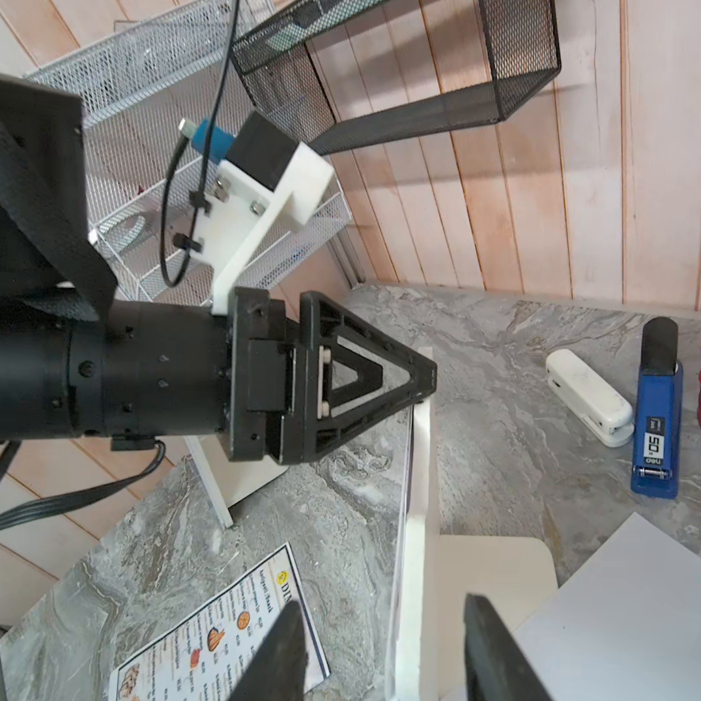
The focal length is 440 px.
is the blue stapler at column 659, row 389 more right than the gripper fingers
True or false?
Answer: True.
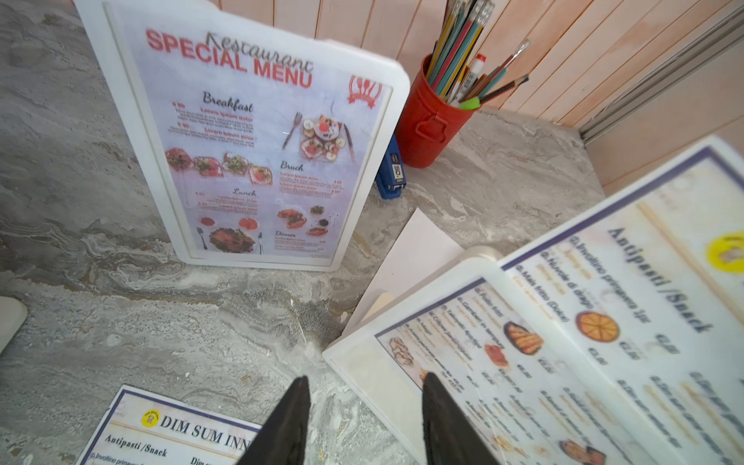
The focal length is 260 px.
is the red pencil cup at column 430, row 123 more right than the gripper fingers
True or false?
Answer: True.
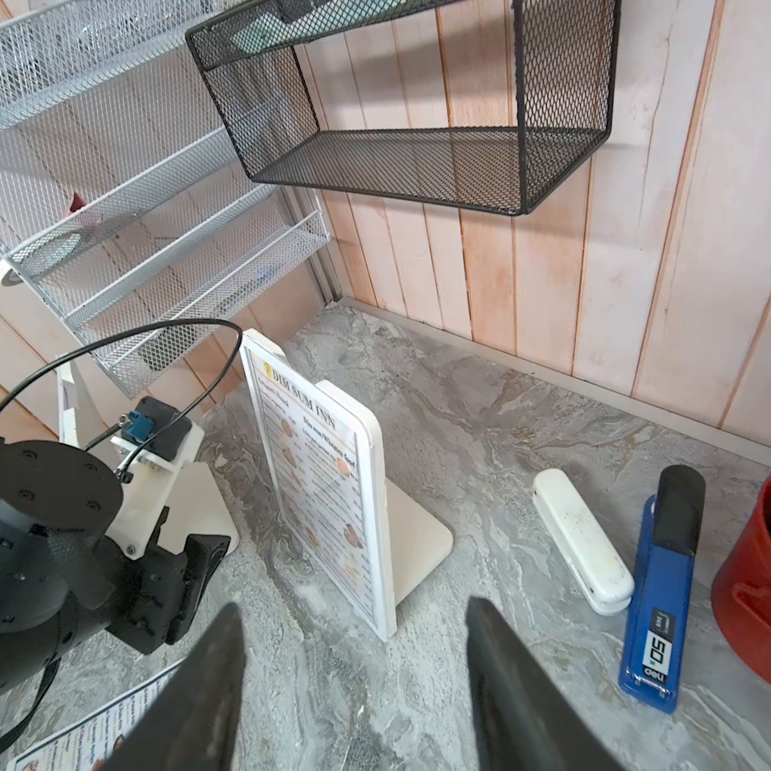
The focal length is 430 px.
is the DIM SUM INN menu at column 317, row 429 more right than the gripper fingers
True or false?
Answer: False.
